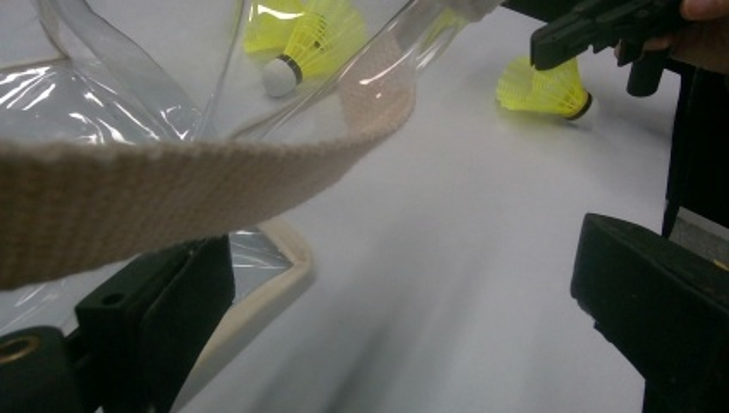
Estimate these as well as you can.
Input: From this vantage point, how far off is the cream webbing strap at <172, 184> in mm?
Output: Around 40 millimetres
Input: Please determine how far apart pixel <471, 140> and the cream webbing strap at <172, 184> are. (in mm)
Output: Around 261 millimetres
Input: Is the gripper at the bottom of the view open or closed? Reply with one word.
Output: Open
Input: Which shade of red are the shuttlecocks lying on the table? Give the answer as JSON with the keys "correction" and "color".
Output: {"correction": "The shuttlecocks are not red.", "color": "bright yellow"}
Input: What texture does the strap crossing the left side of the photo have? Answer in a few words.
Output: Coarse, ribbed woven fabric
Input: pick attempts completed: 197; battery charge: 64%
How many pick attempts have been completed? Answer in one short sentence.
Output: 197 pick attempts have been completed.
